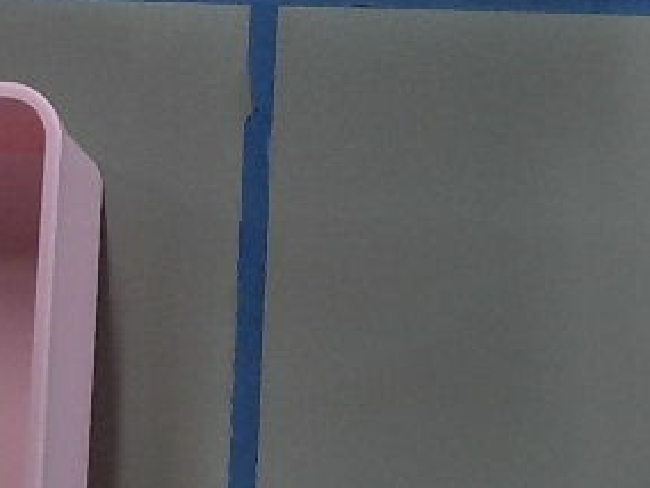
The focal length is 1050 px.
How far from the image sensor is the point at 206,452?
0.38 metres

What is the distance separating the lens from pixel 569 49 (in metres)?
0.38

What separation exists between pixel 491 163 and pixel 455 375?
76mm

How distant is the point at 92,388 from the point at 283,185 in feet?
0.33

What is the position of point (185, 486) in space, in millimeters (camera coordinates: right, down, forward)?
(-49, 86, 376)

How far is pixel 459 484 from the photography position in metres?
0.38

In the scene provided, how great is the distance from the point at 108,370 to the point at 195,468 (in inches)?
1.82

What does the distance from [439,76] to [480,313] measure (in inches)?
3.37

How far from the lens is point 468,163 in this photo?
37.9 centimetres

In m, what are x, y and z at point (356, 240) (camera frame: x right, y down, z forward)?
(0.011, -0.001, 0.378)

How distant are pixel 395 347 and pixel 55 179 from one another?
15.3cm

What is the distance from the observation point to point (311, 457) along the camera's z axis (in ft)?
1.24

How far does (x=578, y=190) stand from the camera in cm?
37.9

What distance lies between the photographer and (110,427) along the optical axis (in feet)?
1.23

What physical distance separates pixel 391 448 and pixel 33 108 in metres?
0.18

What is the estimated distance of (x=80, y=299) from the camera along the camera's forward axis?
0.34 metres

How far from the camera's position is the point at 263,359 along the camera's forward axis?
377mm

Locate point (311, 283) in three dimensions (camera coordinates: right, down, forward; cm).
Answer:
(-0.5, 1.4, 37.7)
